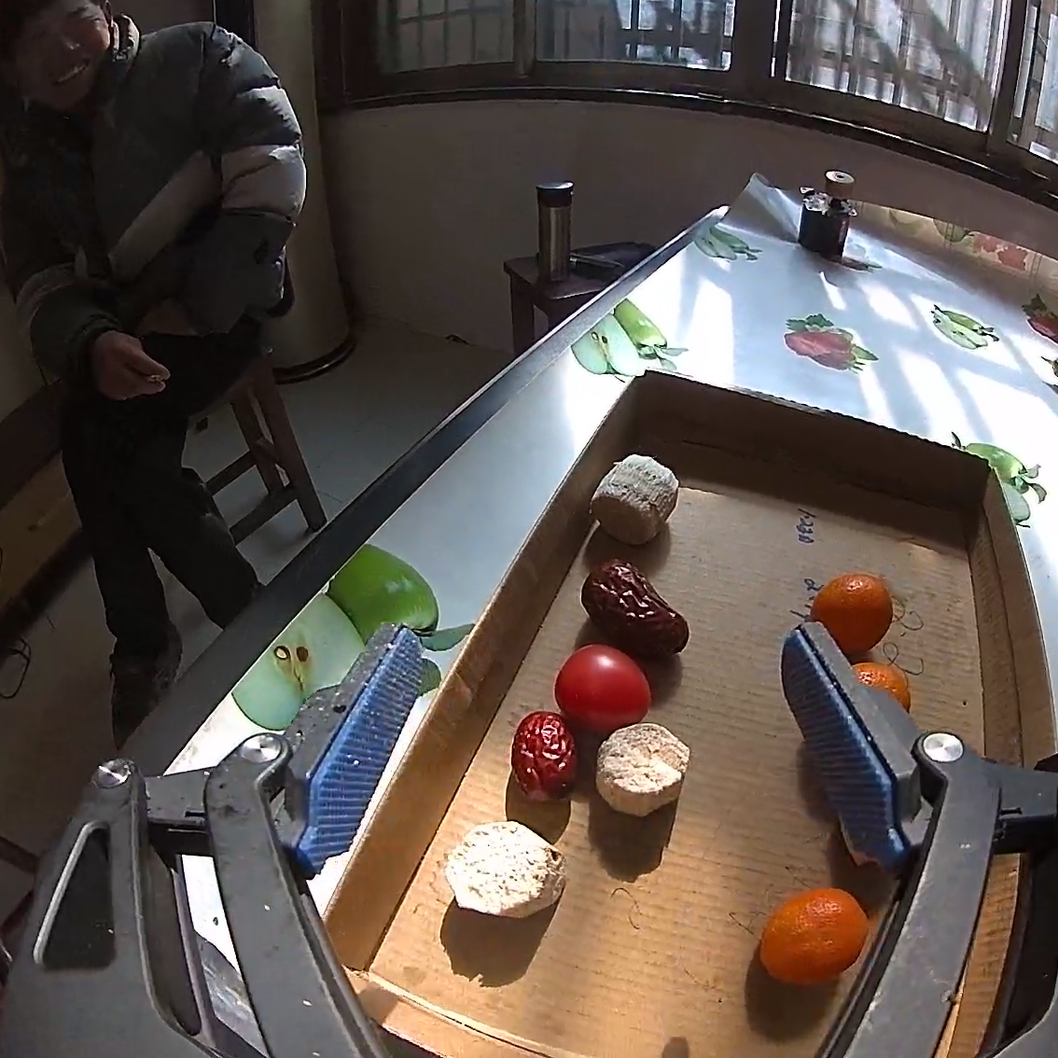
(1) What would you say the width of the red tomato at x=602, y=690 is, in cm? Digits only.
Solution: 2.9
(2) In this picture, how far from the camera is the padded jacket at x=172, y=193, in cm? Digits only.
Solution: 57.5
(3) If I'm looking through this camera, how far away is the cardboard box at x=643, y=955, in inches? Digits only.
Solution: 5.0
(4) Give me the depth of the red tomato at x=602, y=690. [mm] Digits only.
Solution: 174
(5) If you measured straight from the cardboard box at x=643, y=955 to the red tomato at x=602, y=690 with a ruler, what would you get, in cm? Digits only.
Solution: 9.0
